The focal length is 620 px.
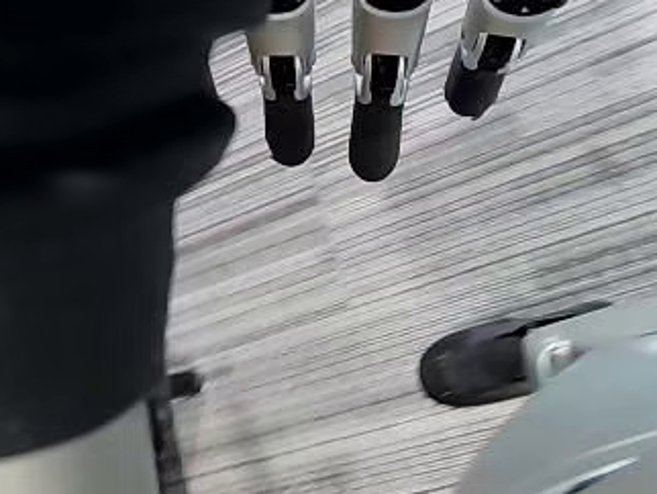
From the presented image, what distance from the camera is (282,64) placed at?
0.141 meters

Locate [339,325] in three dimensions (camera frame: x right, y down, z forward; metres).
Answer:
(0.010, 0.075, 0.612)

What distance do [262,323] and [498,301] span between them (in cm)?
23.8

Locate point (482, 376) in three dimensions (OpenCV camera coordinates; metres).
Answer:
(0.130, 0.109, 0.538)

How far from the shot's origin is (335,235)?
62.0cm

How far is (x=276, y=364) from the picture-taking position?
635 mm

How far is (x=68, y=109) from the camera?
0.046 m

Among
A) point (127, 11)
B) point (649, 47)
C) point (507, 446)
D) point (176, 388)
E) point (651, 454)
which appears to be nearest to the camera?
point (127, 11)

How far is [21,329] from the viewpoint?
2.07 inches

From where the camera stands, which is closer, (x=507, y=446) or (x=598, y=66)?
(x=507, y=446)

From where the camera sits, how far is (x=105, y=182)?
0.166 feet

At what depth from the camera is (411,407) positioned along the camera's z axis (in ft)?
1.913

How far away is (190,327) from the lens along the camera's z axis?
67.5cm

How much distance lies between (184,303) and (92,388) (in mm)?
637

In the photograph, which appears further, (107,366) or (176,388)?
(176,388)

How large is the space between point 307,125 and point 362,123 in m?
0.028

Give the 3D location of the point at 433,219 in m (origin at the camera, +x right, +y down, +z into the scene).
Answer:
(0.098, -0.027, 0.585)

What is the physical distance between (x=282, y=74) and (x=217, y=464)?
580mm

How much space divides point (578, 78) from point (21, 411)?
22.55 inches

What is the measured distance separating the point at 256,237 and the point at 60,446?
59.6 cm

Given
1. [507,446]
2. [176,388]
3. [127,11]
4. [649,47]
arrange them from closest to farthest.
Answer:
1. [127,11]
2. [507,446]
3. [649,47]
4. [176,388]

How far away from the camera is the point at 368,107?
18.5 cm
